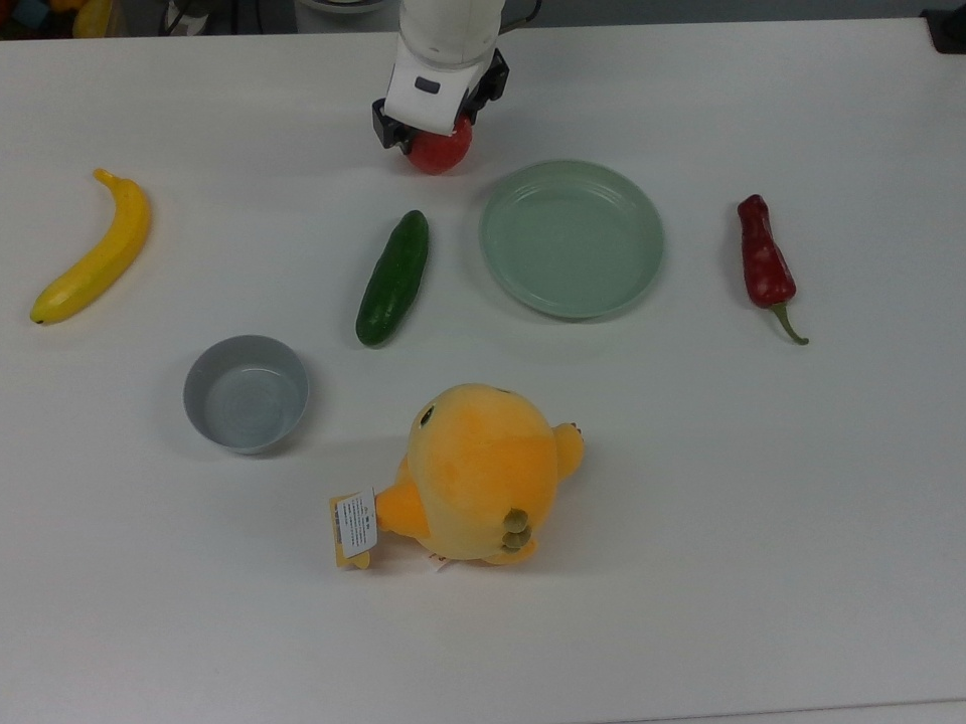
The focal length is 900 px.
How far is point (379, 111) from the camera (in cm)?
88.6
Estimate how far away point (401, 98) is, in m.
0.781
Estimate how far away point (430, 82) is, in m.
0.778
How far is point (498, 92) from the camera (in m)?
0.942
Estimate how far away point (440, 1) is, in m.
0.684
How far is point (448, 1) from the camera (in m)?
0.682
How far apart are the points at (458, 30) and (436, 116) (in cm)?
8.4
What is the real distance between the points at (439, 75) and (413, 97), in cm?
2.9
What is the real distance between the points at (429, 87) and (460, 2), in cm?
10.7
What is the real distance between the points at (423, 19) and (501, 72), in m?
0.200
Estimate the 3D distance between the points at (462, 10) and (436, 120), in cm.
11.1
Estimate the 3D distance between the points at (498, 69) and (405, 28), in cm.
16.2
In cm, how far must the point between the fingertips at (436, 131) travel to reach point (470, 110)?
4.6
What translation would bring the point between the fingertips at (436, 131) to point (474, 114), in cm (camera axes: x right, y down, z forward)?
4.1, -1.2, -2.5
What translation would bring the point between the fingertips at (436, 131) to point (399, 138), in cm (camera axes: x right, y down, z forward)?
-3.9, 2.1, -5.2
